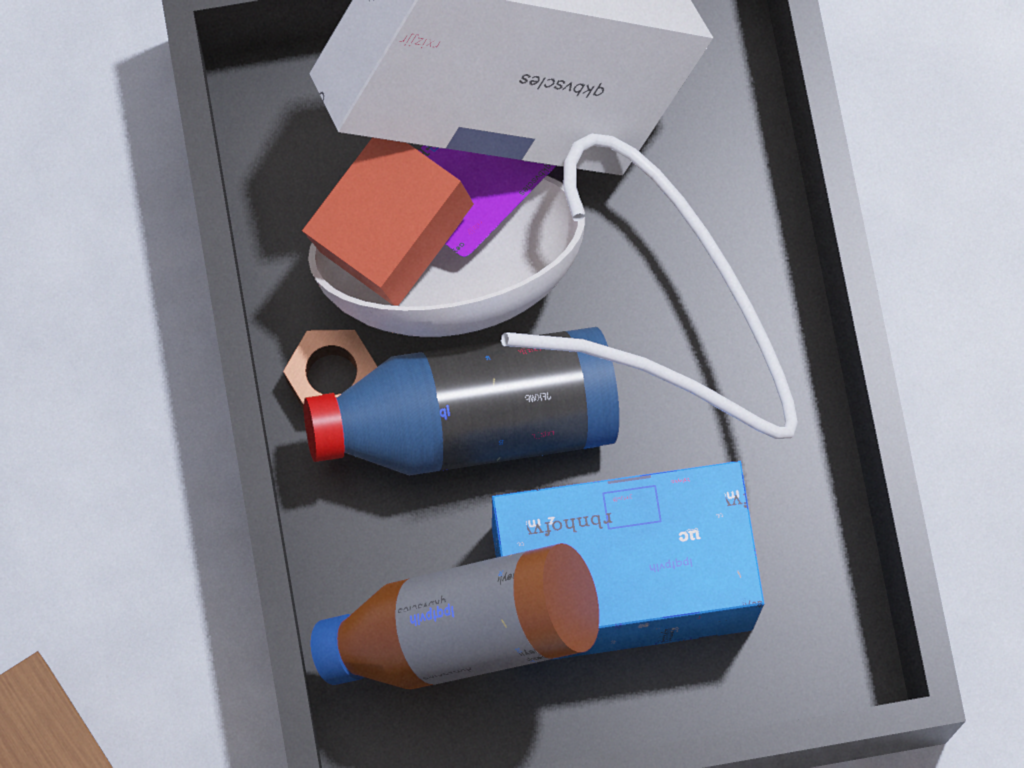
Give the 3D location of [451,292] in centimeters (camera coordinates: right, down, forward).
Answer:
(-2.8, -4.3, 178.8)

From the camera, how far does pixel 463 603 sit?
5.477 feet

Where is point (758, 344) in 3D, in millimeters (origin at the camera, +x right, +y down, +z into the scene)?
(112, -18, 1742)

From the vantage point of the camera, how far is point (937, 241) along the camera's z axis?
6.008ft

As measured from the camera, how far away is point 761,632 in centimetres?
178.5

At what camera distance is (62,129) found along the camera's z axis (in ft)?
6.036

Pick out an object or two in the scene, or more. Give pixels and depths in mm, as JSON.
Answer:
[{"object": "block", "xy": [389, 217], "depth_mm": 1735}]

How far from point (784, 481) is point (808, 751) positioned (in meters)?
0.149

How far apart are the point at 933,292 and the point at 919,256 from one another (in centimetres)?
1.9

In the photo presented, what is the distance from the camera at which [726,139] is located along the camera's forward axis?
1839mm

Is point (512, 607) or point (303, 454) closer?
point (512, 607)

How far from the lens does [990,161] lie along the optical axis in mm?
1840

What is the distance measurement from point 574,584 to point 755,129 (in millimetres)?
281

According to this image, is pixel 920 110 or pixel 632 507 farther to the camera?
pixel 920 110

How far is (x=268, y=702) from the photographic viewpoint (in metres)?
1.778

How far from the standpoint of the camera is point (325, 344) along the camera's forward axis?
1793 millimetres

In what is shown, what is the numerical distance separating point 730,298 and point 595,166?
9.4cm

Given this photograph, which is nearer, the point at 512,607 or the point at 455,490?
the point at 512,607
